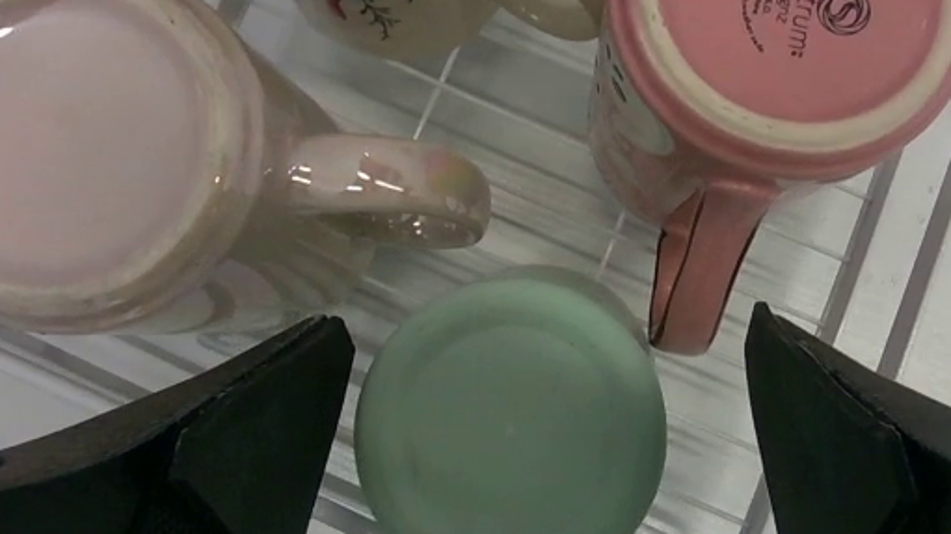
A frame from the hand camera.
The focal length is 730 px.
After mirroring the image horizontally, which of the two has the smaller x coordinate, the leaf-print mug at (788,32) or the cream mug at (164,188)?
the leaf-print mug
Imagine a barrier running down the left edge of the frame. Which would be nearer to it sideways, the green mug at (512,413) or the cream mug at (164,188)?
the cream mug
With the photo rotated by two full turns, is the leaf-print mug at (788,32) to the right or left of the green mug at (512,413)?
right
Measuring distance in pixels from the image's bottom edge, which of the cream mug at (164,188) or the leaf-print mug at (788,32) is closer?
the cream mug
